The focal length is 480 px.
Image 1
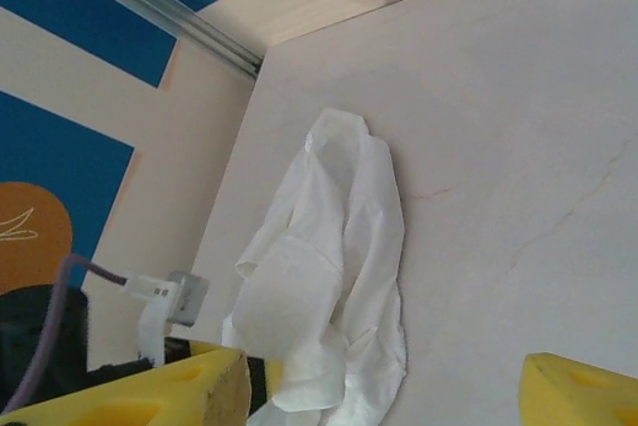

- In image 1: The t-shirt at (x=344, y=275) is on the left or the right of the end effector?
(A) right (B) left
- (B) left
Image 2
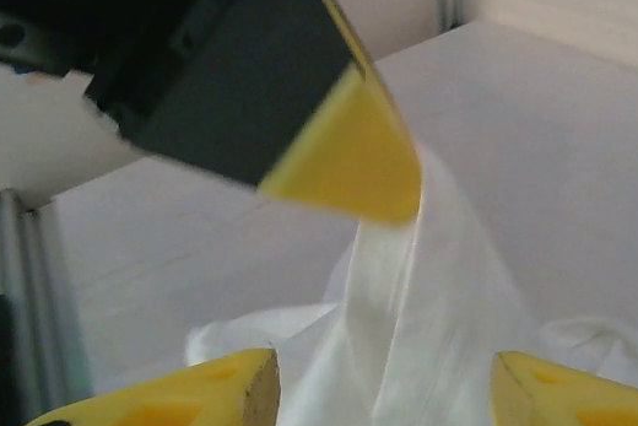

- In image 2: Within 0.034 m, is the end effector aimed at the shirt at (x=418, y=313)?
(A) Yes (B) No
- (A) Yes
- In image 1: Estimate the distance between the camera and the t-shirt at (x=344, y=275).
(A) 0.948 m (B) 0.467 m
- (B) 0.467 m
